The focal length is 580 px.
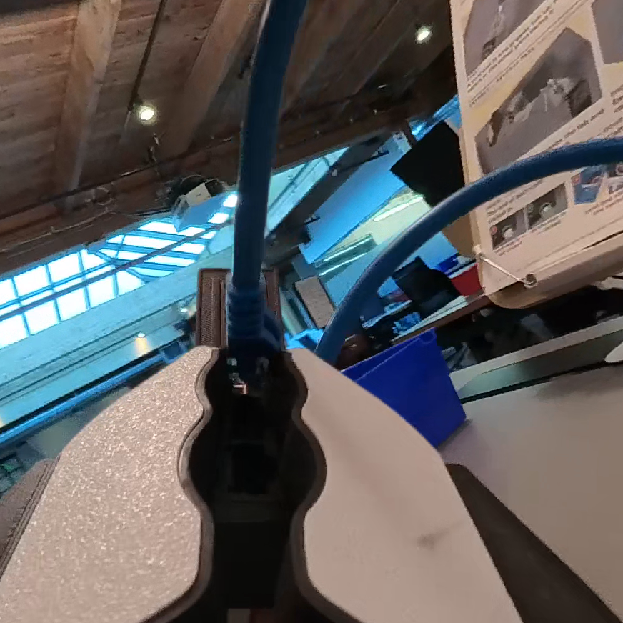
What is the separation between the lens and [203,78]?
524.6 centimetres

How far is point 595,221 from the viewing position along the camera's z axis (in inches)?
19.38

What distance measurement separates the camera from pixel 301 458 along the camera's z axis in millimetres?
101

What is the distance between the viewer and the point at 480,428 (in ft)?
1.872

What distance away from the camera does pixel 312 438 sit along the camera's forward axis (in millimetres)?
98

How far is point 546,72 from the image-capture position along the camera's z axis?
1.823ft

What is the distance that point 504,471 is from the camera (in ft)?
1.403

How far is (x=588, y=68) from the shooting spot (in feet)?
1.712
